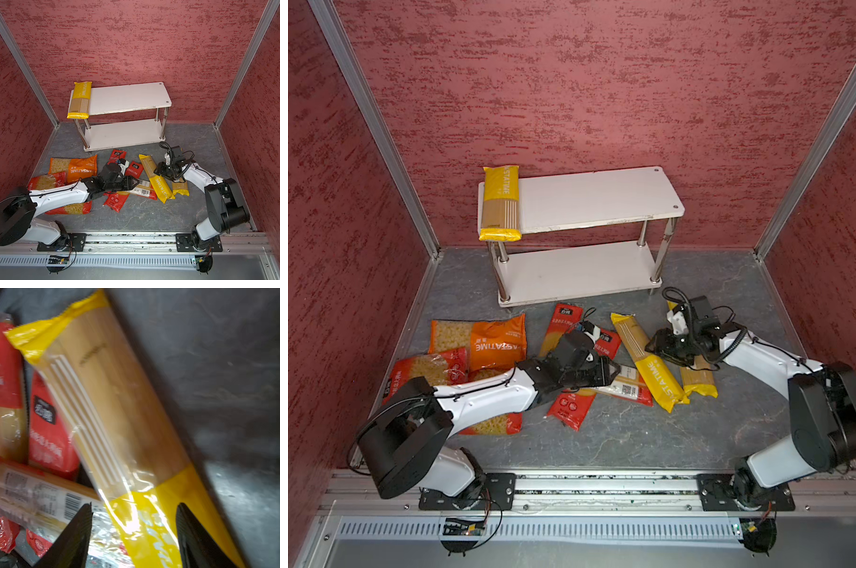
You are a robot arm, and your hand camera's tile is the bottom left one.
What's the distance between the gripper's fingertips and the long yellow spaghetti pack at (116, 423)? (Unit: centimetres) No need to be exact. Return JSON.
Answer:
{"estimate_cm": 6}
